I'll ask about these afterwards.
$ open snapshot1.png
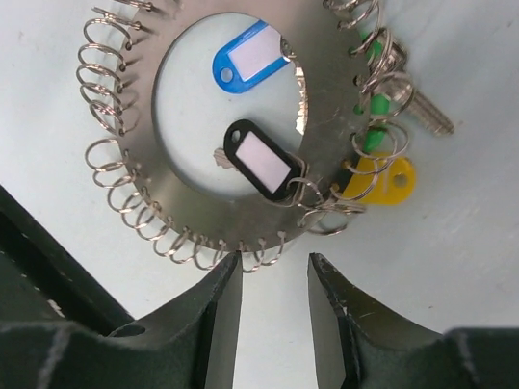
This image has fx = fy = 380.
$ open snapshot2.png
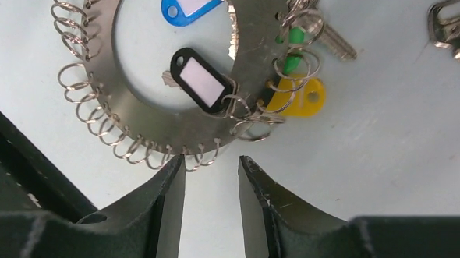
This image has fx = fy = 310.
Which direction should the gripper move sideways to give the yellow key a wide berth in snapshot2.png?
left
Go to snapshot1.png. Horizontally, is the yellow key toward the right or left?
right
